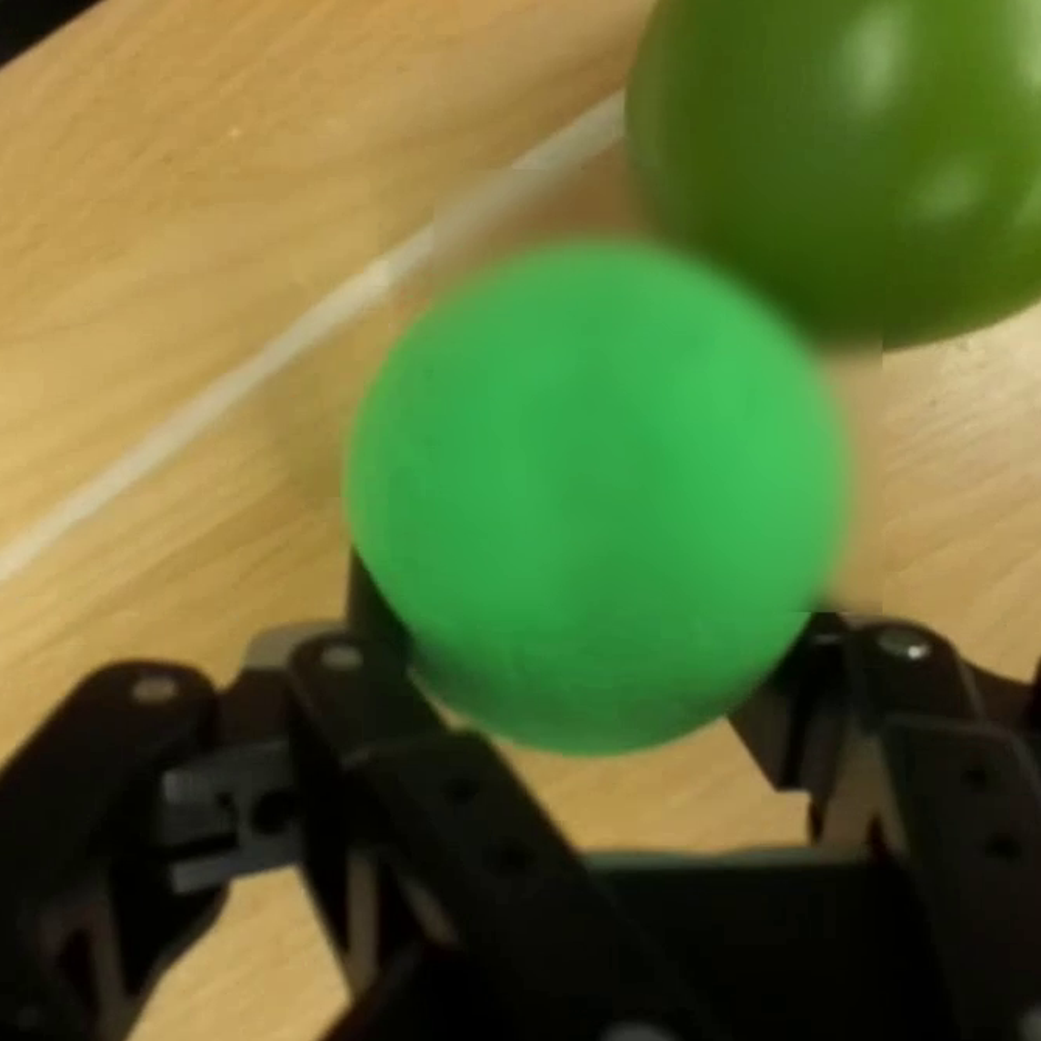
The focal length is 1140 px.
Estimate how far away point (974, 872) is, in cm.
8.3
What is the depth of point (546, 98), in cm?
18.5
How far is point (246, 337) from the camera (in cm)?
18.5
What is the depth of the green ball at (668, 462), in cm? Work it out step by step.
Real span: about 5.8 cm
Endpoints: (382, 598), (826, 388)
Span in pixels = sqrt((826 - 382)^2 + (598 - 388)^2) = 491 px
Depth = focal length * real span / span in pixels = 1140 * 5.8 / 491 = 13.5 cm
